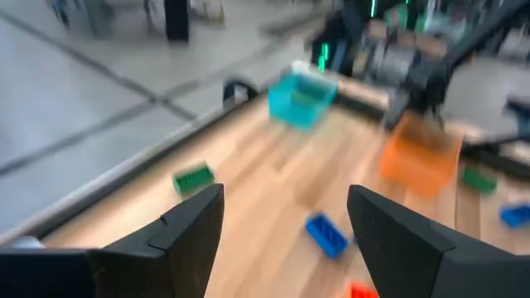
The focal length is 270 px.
1. If I crop the image to keep only what lies left of the gripper, will the blue block near <320, 228> still be in the crop? Answer in JSON.
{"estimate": "no"}
2. Coming at the green block near <197, 177> from the same side as the blue block near <320, 228>: is that the right or left in the camera image? Answer in JSON.
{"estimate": "right"}
3. With pixel rows counted downward from the top edge, which has the smaller row number, the blue block near <320, 228> or the green block near <197, 177>? Answer in JSON.
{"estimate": "the green block"}
